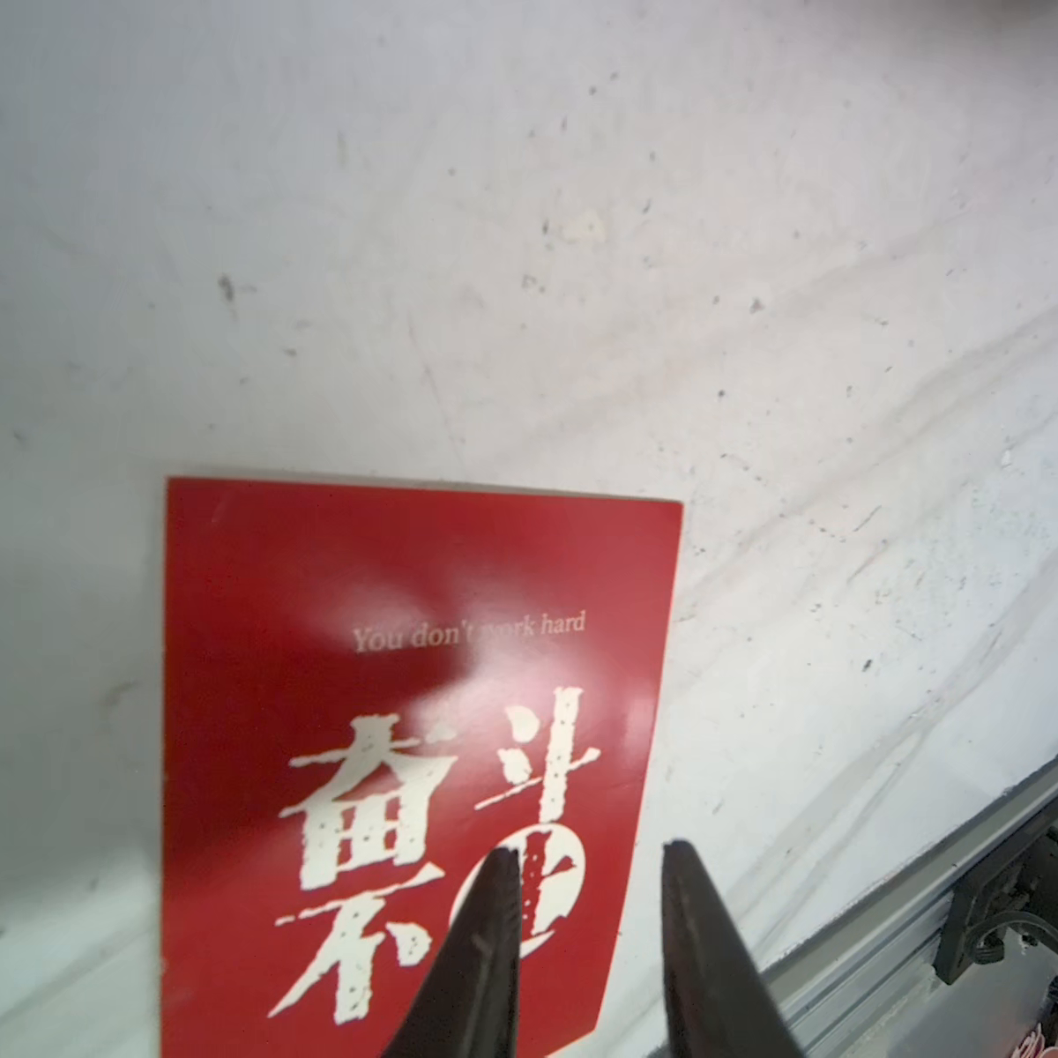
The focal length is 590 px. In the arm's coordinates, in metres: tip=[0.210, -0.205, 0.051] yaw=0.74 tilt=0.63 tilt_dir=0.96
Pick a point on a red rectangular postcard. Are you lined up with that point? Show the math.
Red rectangular postcard: at (412, 674)
Where the gripper would land, going straight down: (479, 744)
Offset right in the image: about -0.012 m
Offset up in the image: about 0.021 m
Image right, in the arm's axes = (cos(yaw), sin(yaw)) = (cos(0.74), sin(0.74)) = (0.738, 0.674)
Image up, in the arm's axes = (-sin(yaw), cos(yaw)) = (-0.674, 0.738)
Move = offset right * image right + offset up * image up = -0.012 * (0.738, 0.674) + 0.021 * (-0.674, 0.738) = (-0.023, 0.007) m
Goal = tip + move = (0.210, -0.205) + (-0.023, 0.007) = (0.187, -0.198) m
Length of the move = sqrt((-0.023)^2 + 0.007^2) = 0.024 m
Lined up (within 0.02 m)? 0.024 >= 0.02, so no
